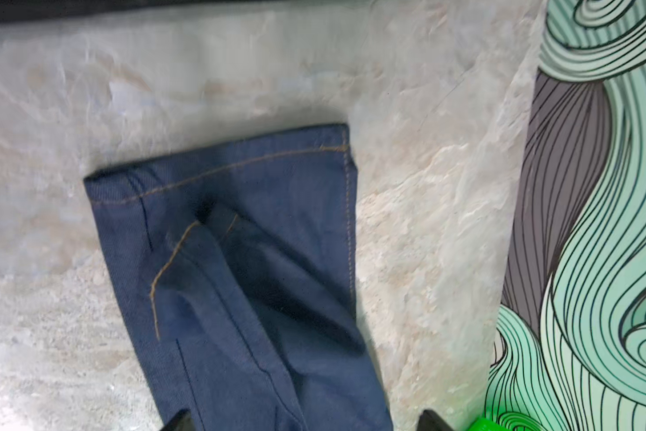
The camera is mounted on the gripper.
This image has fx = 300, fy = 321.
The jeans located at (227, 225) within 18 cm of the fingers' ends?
Yes
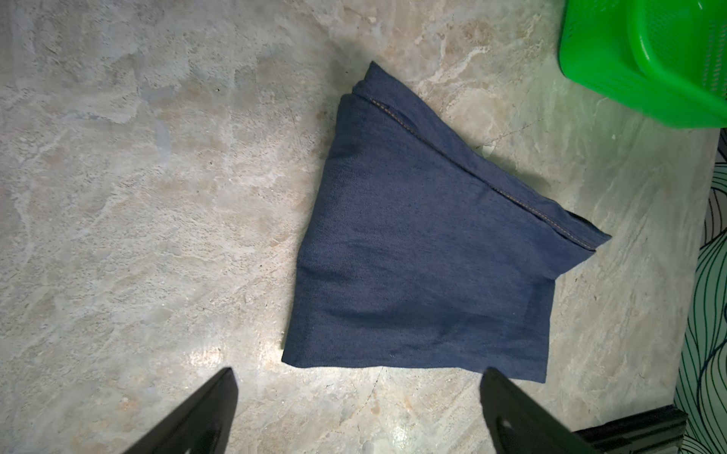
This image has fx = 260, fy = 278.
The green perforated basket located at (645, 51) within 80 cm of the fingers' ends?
Yes
